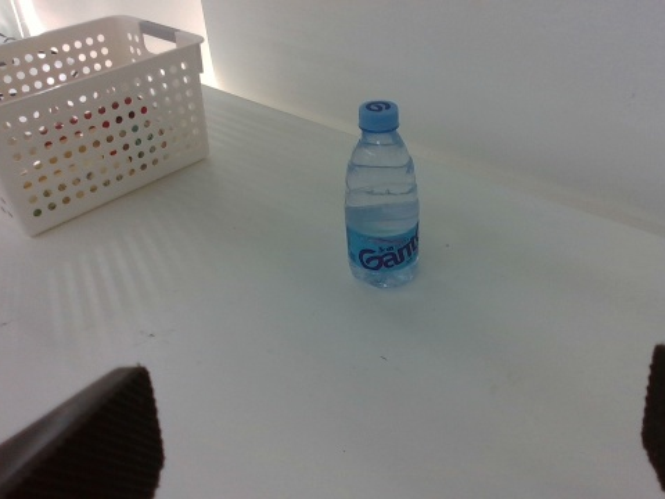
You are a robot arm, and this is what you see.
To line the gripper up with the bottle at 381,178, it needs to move 6mm left.
